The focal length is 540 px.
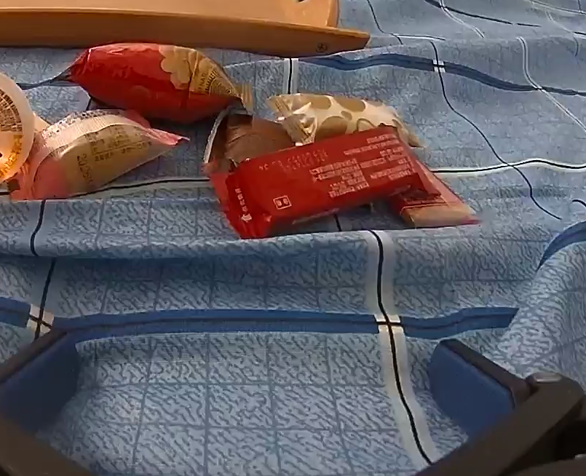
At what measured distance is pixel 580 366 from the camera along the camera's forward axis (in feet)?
0.48

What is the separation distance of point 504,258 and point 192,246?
0.357 feet

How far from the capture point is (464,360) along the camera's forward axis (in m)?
0.11

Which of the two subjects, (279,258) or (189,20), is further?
(189,20)

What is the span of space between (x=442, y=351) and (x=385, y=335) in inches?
1.42

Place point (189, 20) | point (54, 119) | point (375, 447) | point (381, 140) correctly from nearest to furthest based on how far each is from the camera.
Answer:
1. point (375, 447)
2. point (381, 140)
3. point (54, 119)
4. point (189, 20)

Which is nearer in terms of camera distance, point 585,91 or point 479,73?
point 479,73

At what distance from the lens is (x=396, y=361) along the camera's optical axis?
5.97 inches

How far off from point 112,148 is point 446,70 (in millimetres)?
230

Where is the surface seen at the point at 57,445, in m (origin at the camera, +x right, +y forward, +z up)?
(-0.056, 0.117, -0.051)

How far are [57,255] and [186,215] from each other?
0.05 meters

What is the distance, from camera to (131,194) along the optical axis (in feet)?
0.65

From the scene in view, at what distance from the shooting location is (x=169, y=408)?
0.13 m

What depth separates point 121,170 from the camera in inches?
7.75

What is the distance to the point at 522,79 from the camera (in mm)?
376

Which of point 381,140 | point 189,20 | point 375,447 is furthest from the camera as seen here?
point 189,20

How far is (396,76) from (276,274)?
0.19 meters

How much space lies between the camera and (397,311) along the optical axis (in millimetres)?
167

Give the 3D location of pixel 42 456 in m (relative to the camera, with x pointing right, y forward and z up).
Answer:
(-0.033, 0.063, -0.030)

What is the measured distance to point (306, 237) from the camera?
171 mm

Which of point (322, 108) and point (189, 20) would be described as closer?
point (322, 108)

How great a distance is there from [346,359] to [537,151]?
0.20m

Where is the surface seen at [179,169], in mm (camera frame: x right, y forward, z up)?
(-45, 214, 27)
